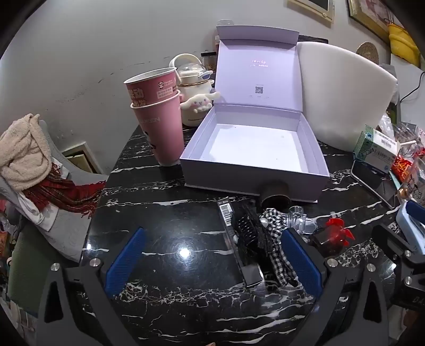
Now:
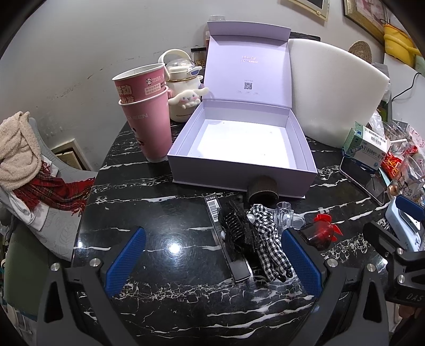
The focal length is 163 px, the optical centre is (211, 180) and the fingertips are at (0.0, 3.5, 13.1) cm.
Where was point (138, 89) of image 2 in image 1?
[150, 93]
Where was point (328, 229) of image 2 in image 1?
[340, 234]
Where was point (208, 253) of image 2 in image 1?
[219, 258]
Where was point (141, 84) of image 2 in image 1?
[154, 88]
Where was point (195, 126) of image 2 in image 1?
[207, 130]
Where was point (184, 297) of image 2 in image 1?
[194, 302]
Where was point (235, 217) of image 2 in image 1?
[248, 221]
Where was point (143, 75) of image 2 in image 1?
[154, 79]
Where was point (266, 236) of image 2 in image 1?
[279, 240]
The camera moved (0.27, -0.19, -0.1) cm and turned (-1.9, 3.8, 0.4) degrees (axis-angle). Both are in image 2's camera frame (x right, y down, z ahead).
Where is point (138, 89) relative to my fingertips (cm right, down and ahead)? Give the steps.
Same point in image 1: (150, 93)
Lens distortion: too large to triangulate
Estimated depth ≈ 18.8 cm
Right of the camera ≈ -10.3 cm
Down from the camera ≈ -12.7 cm
Offset = (right, down, depth) - fingertips = (-10.3, -12.7, 18.8) - (0.0, 3.5, 13.1) = (-10.3, -16.2, 5.7) cm
If I closed now, would that point be between the fingertips? no
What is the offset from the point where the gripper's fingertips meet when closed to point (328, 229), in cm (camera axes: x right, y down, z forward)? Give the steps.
Same point in image 1: (340, 234)
Lens distortion: too large to triangulate
Estimated depth ≈ 16.2 cm
Right of the camera ≈ 14.9 cm
Down from the camera ≈ 6.3 cm
Offset = (right, down, depth) - fingertips = (14.9, 6.3, 16.2) - (0.0, 3.5, 13.1) = (14.9, 2.8, 3.1) cm
If I closed now, would that point be between the fingertips? no
